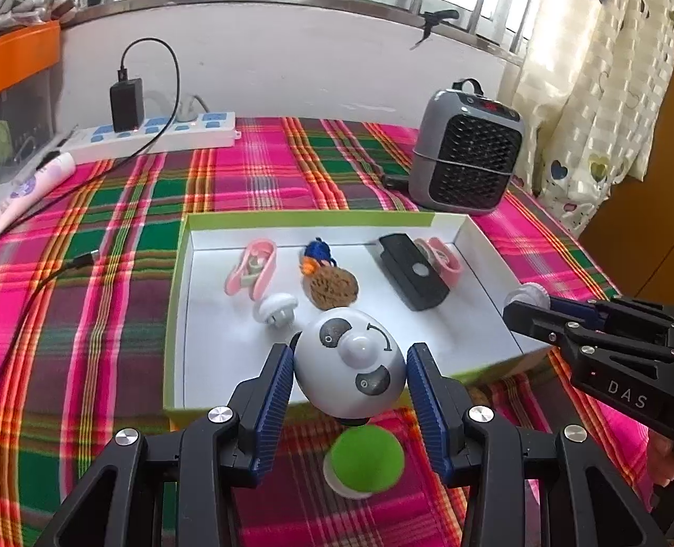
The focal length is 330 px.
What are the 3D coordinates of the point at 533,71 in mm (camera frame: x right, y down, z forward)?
(427, -443, 515)

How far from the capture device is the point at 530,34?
49.9cm

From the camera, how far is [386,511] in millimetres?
133

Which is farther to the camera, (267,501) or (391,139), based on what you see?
(391,139)

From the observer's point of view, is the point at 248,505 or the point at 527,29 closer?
the point at 248,505

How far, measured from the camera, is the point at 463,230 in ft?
0.937

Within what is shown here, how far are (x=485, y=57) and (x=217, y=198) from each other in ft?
2.083

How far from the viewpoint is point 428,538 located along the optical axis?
0.400 feet

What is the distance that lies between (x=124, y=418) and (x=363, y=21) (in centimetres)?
62.8

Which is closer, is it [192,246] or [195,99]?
[192,246]

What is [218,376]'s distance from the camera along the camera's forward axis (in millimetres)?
172

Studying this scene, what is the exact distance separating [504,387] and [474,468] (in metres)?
0.158

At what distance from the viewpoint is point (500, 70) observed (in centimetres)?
56.3

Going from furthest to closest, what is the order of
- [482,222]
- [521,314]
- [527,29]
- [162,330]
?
[527,29] > [482,222] > [162,330] > [521,314]

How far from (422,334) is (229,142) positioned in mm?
326

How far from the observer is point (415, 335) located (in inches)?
8.57

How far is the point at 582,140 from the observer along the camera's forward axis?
1.834ft

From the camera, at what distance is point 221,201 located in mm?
291

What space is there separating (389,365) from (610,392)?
0.100 metres

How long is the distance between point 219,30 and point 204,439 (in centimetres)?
57.3

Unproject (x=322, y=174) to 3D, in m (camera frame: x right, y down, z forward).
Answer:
(-0.016, -0.113, 0.360)

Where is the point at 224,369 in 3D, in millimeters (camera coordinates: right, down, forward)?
(-66, 56, 176)

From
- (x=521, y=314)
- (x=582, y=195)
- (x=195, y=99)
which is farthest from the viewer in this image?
(x=582, y=195)
